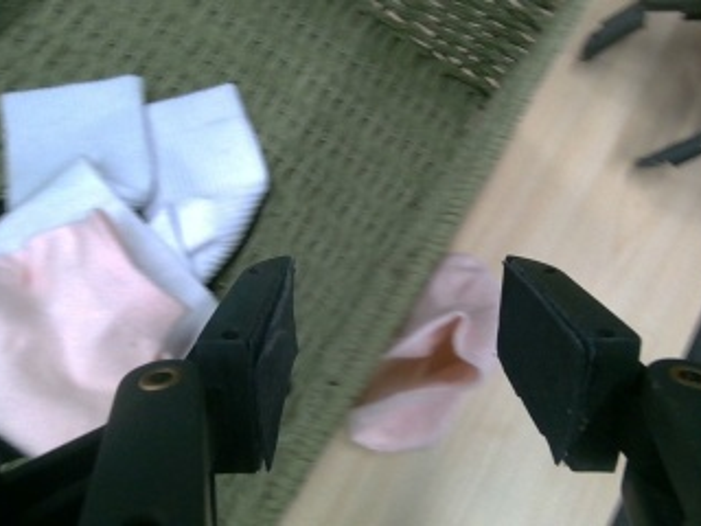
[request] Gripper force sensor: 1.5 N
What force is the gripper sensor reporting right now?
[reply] The gripper force sensor reports 1.5 N.
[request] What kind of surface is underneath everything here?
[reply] There is a textured green woven mat or fabric next to a light wood-look surface.
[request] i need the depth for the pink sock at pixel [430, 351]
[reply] roughly 25.5 cm
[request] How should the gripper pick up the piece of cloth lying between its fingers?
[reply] Close gently on a raised fold of the fabric and lift slowly so it doesn't slip out.
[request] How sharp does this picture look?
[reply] Soft and somewhat blurry.
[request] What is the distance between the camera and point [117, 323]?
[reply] roughly 18.3 cm
